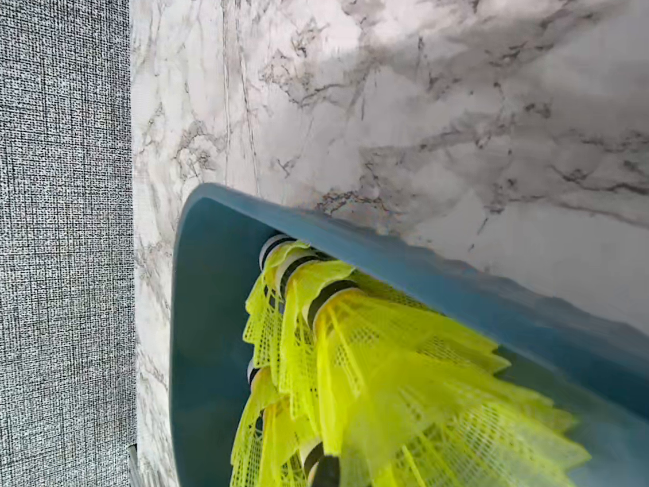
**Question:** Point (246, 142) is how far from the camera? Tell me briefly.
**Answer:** 0.280 m, roughly.

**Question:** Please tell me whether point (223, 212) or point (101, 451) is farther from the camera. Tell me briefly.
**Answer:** Point (101, 451) is more distant.

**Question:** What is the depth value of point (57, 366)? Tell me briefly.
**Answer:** Close to 0.631 m.

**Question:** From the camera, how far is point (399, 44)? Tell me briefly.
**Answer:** 0.161 m.

